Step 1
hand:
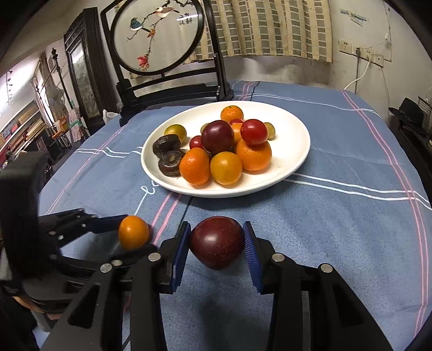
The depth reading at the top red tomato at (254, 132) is 17cm.
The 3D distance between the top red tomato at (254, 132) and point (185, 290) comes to 17cm.
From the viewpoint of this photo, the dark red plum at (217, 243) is 10cm away.
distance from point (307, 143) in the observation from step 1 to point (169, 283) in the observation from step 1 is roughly 21cm
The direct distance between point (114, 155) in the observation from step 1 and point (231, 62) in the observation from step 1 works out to 94cm.
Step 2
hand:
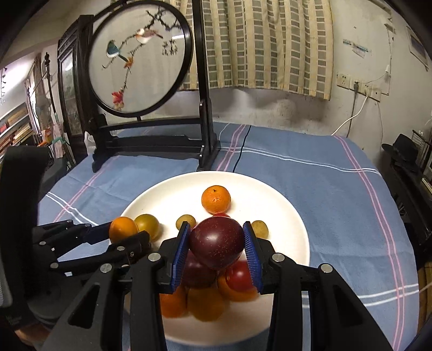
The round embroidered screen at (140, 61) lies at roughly 26cm from the camera.
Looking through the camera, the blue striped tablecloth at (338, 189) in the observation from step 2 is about 27cm away.
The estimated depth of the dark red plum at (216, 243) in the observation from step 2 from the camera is 10cm.
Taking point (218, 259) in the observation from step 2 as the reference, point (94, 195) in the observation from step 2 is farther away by 20cm.
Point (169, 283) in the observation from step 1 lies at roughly 6cm from the camera.
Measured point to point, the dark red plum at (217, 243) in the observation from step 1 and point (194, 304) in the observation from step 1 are 7cm apart.
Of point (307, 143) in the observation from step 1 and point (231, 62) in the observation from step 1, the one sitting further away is point (231, 62) in the observation from step 1.
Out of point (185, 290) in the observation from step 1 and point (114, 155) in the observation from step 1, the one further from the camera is point (114, 155) in the observation from step 1.
